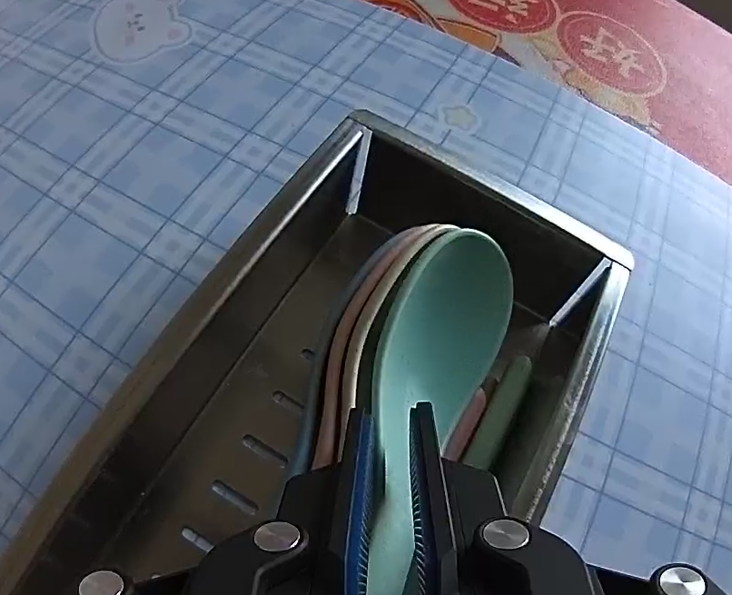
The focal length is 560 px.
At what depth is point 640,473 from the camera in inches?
6.43

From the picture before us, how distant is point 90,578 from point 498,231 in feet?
0.466

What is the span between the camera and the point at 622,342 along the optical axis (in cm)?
18.7

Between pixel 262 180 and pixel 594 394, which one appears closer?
pixel 594 394

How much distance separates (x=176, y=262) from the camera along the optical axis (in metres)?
0.179

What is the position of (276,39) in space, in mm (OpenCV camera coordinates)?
(-43, -120, 241)

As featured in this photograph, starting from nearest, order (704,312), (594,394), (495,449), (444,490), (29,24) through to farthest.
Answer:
(444,490) → (495,449) → (594,394) → (704,312) → (29,24)

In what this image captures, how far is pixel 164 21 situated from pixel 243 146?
100 mm

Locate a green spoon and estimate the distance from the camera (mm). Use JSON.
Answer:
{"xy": [451, 319], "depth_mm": 148}

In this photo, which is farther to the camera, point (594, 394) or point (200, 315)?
point (594, 394)

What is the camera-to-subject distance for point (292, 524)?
82 mm

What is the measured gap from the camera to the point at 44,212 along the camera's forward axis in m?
0.180

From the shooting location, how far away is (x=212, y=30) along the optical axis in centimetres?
24.0

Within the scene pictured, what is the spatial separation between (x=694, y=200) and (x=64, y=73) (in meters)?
0.299

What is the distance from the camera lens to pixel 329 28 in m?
0.250

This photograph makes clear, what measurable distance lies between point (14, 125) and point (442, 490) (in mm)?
223

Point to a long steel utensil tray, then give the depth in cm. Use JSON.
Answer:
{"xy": [233, 310], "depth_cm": 14.0}

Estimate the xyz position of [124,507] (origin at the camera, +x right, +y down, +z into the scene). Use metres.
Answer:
(-0.064, 0.055, 0.132)

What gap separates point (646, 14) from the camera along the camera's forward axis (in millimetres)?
319
